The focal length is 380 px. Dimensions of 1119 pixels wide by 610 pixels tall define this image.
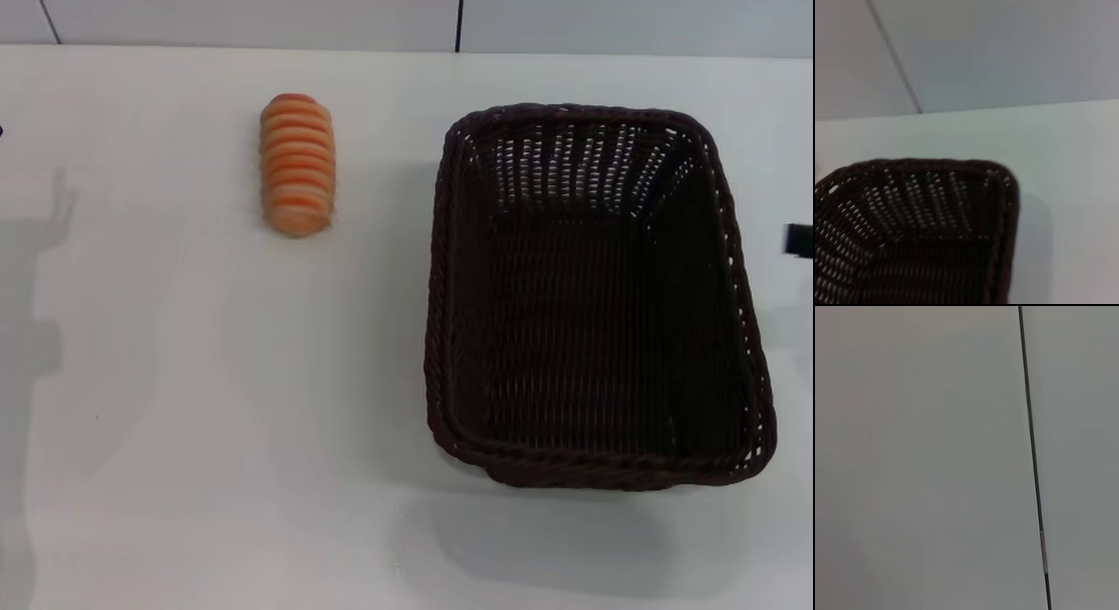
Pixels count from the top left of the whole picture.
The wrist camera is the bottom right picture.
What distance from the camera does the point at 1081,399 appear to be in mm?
422

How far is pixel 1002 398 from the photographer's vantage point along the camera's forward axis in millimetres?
422

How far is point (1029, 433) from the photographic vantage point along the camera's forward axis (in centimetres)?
42.3

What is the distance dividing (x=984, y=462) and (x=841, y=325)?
0.21m

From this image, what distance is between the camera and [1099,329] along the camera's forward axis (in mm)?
424

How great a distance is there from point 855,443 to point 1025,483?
7.36 inches

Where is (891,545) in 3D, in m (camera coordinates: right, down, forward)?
(-0.080, 0.093, 0.413)

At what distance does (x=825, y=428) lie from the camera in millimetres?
414

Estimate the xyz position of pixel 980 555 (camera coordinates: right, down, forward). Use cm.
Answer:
(1.5, 10.5, 41.8)

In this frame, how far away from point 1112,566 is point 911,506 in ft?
0.75

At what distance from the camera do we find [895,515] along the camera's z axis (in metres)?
0.41

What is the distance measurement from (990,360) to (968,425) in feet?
0.25

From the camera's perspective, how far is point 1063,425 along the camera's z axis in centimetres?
42.2

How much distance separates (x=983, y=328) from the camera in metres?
0.42
